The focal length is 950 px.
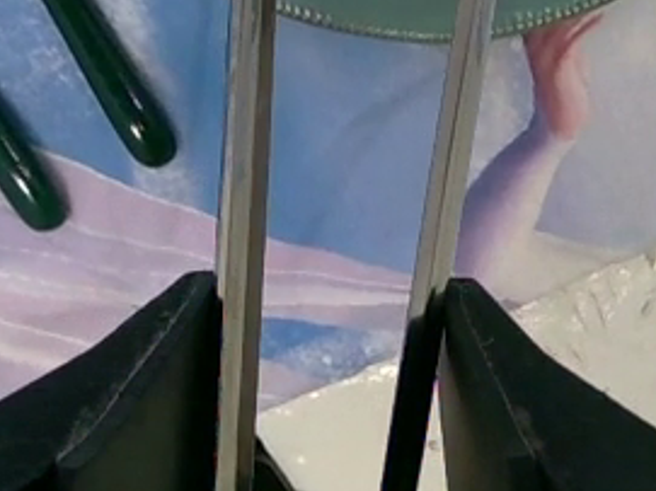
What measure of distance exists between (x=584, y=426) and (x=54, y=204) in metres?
0.24

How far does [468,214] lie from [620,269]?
5.6 cm

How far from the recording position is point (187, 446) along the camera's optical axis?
4.67 inches

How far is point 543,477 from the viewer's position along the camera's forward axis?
0.235 ft

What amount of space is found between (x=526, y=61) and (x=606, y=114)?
3.1 cm

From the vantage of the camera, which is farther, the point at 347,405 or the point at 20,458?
the point at 347,405

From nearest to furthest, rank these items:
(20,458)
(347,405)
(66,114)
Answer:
1. (20,458)
2. (66,114)
3. (347,405)

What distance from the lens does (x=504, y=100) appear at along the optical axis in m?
0.28

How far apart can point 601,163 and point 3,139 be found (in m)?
0.18

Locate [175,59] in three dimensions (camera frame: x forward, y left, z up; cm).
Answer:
(27.7, 4.5, 5.5)

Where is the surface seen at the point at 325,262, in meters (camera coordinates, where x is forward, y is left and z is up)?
(0.309, 0.001, -0.005)

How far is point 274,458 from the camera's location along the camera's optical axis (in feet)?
1.15

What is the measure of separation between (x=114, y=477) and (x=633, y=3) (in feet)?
0.76

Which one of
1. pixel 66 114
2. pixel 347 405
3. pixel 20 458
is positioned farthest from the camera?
pixel 347 405

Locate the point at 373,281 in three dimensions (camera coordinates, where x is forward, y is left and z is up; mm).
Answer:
(313, -15, -12)

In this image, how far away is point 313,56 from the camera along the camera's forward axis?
276 mm

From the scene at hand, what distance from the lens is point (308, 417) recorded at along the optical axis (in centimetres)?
34.1

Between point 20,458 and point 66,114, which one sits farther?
point 66,114

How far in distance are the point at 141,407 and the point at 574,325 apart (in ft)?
0.82

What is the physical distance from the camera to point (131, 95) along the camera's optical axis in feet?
0.91

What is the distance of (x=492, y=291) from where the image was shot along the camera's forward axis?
12.33 inches

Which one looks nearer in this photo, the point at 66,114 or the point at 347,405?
the point at 66,114

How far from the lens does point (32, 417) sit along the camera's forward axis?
0.09 m
